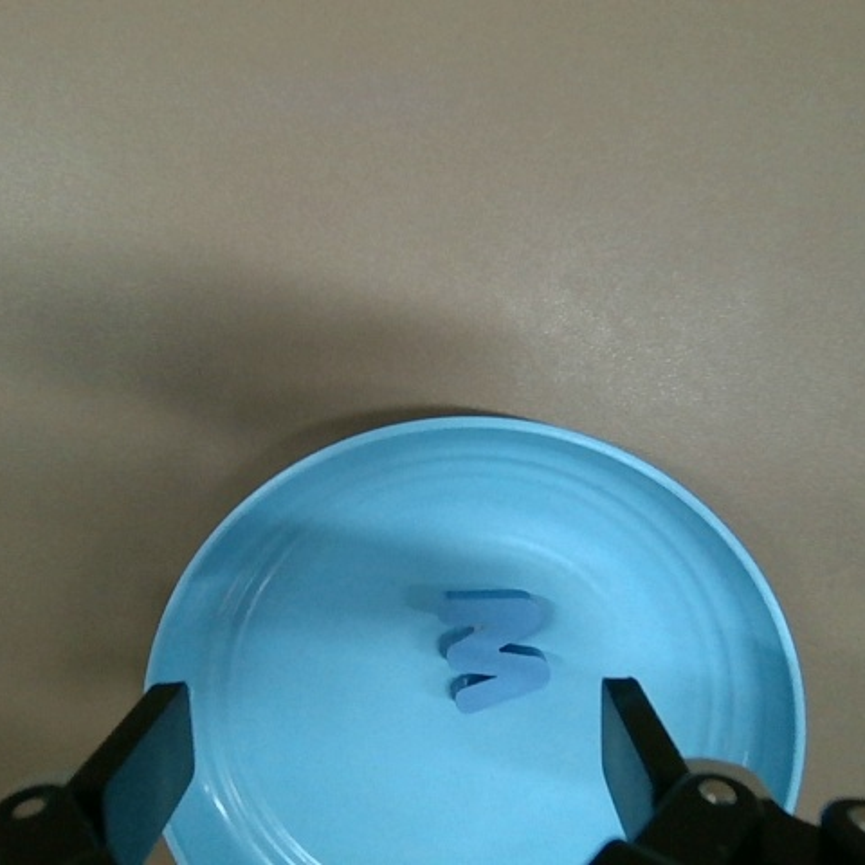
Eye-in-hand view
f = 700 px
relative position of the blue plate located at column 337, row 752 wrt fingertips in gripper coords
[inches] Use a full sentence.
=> For the jaws to reach the blue plate, they need to travel 1 inch left, 2 inches down and 2 inches forward.
